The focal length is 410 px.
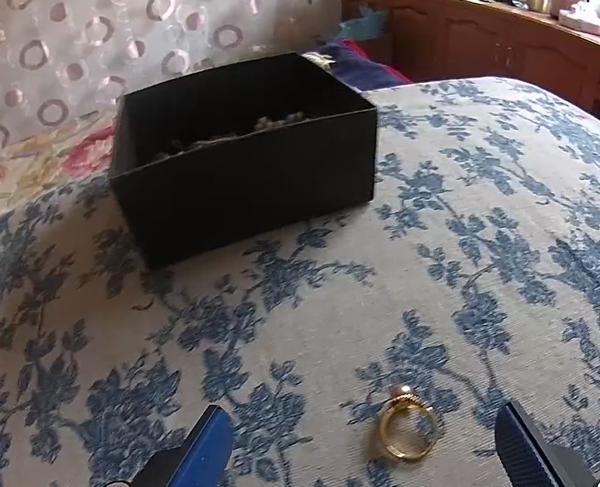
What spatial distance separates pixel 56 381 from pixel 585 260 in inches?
10.61

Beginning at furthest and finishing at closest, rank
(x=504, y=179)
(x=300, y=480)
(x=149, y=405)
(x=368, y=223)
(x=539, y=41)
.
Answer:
(x=539, y=41) → (x=504, y=179) → (x=368, y=223) → (x=149, y=405) → (x=300, y=480)

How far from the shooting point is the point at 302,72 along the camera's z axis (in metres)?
0.27

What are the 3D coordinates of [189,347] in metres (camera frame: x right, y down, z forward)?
(-0.047, 0.042, 0.161)

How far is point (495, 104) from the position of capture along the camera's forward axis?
0.33 meters

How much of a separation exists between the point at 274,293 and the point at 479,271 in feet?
0.32

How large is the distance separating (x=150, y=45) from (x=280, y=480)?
2080 millimetres

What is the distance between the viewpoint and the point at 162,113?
26.1cm

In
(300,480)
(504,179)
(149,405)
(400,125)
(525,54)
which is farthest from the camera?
(525,54)

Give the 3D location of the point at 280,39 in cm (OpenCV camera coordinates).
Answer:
(-13.9, -109.8, 197.7)

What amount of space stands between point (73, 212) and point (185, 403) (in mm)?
181

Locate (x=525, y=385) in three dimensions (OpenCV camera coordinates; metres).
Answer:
(0.086, 0.053, 0.130)

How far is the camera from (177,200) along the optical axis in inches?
7.00

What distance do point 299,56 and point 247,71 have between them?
38 millimetres

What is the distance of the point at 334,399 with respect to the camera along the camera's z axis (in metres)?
0.14

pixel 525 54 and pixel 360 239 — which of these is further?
pixel 525 54

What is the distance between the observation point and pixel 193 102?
0.869 feet

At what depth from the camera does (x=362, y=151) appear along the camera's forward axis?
7.74 inches

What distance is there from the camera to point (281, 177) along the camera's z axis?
191mm

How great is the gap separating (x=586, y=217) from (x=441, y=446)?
0.18 meters

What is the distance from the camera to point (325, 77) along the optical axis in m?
0.23

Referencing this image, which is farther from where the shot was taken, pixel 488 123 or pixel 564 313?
pixel 488 123

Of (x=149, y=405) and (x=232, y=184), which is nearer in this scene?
(x=149, y=405)
